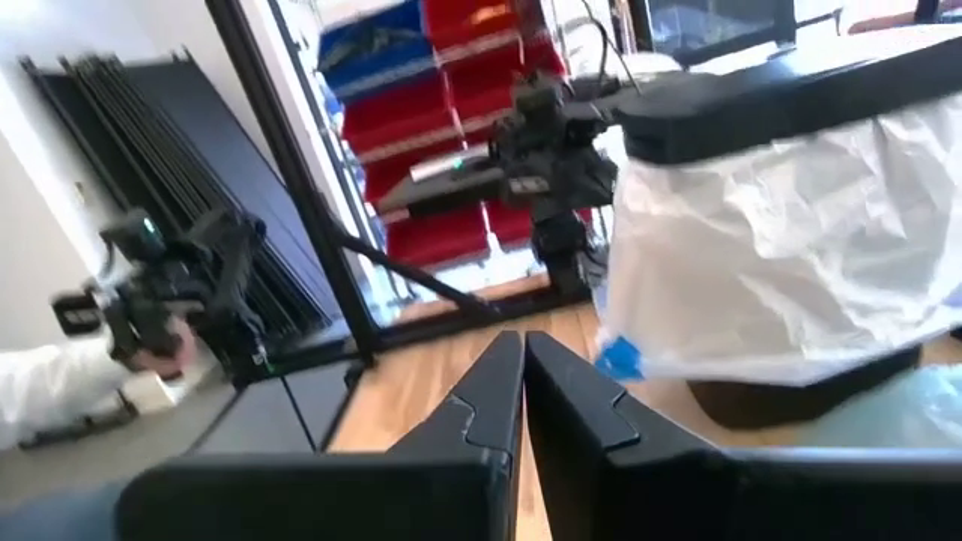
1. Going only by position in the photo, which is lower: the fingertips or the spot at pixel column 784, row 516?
The spot at pixel column 784, row 516
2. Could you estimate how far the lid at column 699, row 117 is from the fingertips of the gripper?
301 millimeters
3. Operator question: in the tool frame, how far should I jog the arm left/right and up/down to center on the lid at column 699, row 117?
Right 144 millimeters / up 37 millimeters
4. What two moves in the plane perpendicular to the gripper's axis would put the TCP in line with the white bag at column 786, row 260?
Right 202 millimeters / down 55 millimeters
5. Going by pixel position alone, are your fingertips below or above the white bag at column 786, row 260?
Below
